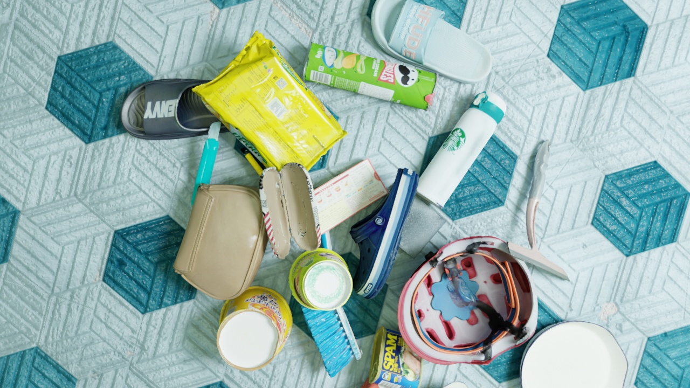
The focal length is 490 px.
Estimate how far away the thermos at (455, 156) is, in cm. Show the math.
Edges: (497, 95), (425, 200)
True size across the view ≈ 23.1 cm
Size in pixels = √((497 - 425)² + (200 - 95)²) = 127 px
Depth = focal length · true size / size in pixels = 490 · 23.1 / 127 = 89.1 cm
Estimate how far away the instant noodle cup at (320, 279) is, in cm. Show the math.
Edges: (288, 278), (352, 278)
True size across the view ≈ 10.8 cm
Size in pixels = 352 - 288 = 64 px
Depth = focal length · true size / size in pixels = 490 · 10.8 / 64 = 82.7 cm
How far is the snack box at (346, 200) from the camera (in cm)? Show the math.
Edges: (317, 214), (379, 177)
True size across the view ≈ 13.2 cm
Size in pixels = √((379 - 317)² + (214 - 177)²) = 72 px
Depth = focal length · true size / size in pixels = 490 · 13.2 / 72 = 89.8 cm
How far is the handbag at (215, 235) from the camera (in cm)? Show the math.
Edges: (245, 186), (209, 296)
True size across the view ≈ 20.8 cm
Size in pixels = √((245 - 209)² + (296 - 186)²) = 116 px
Depth = focal length · true size / size in pixels = 490 · 20.8 / 116 = 87.9 cm
